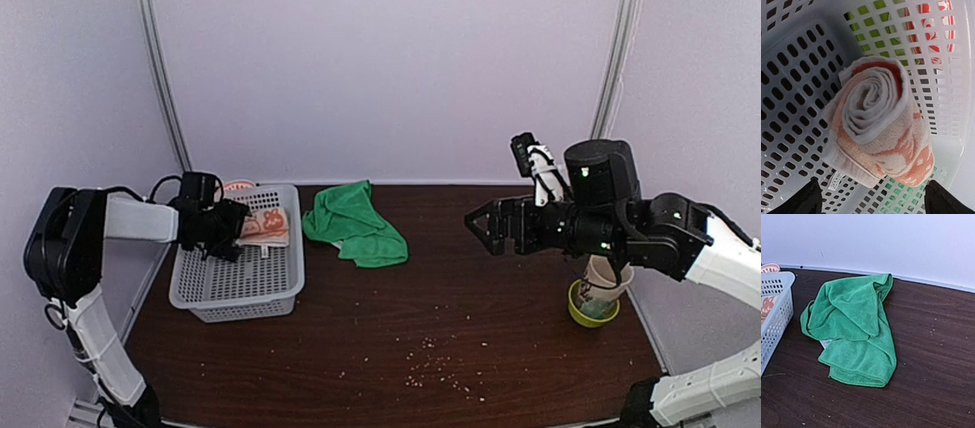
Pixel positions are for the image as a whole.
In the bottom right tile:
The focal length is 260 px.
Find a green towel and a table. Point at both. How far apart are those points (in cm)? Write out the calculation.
Green towel: at (854, 332), depth ≈ 51.1 cm
Table: at (973, 405), depth ≈ 38.2 cm
Gap across the image ≈ 22.8 cm
Depth gap = 51.1 - 38.2 = 12.9 cm
Distance = √(gap across the image² + depth gap²) = √(22.8² + 12.9²) = 26.2 cm
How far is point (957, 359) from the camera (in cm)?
44.2
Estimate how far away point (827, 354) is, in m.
0.521
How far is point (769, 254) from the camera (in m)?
0.832
